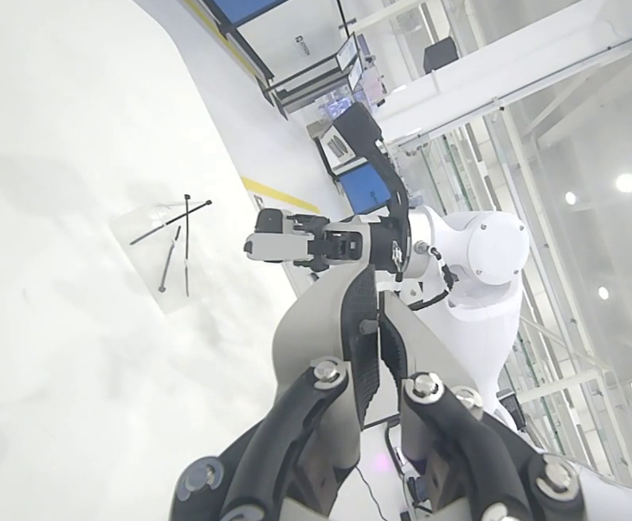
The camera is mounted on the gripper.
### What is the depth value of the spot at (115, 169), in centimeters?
Relative to the camera, the spot at (115, 169) sits at a depth of 37.4 centimeters.

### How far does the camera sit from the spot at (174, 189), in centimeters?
The spot at (174, 189) appears at a camera distance of 44.5 centimeters.

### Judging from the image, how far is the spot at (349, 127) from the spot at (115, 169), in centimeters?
Between the spot at (349, 127) and the spot at (115, 169), the distance is 23.0 centimeters.

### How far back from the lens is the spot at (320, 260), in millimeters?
The estimated depth of the spot at (320, 260) from the camera is 329 millimeters.

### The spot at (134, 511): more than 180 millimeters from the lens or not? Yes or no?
yes

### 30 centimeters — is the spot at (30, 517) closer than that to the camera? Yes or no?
yes

